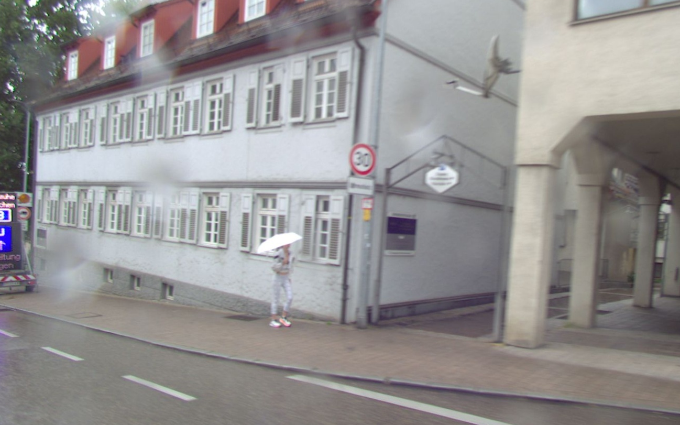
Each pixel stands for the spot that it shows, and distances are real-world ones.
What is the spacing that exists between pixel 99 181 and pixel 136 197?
2536 millimetres

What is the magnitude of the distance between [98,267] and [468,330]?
42.5 ft

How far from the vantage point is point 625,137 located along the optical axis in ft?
30.4

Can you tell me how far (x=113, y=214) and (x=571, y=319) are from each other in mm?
15169

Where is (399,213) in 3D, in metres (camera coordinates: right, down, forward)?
(1.27, 0.02, 11.05)

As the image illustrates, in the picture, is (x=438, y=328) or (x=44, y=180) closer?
(x=438, y=328)

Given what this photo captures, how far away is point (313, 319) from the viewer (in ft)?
35.9

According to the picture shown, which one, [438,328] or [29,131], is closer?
[438,328]

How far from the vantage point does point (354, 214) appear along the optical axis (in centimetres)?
1032

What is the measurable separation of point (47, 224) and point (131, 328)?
45.9ft

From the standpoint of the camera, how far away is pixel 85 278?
19303 millimetres

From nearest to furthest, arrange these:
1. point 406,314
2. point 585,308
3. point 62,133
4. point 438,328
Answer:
1. point 585,308
2. point 406,314
3. point 438,328
4. point 62,133

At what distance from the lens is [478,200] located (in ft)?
44.0

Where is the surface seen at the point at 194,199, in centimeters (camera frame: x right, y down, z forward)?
(-391, -31, 1438)

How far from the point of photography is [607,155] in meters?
10.0

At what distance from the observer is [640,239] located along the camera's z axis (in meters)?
14.1

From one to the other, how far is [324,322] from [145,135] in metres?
9.34

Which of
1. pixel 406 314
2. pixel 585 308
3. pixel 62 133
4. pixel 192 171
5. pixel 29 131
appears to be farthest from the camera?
pixel 29 131

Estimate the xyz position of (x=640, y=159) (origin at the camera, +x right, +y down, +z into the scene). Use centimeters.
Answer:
(680, -117, 1157)

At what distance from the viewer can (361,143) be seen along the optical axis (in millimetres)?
9581

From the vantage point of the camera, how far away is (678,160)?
11.2 m

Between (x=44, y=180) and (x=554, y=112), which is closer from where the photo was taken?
(x=554, y=112)

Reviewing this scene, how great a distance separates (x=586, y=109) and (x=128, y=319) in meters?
10.3
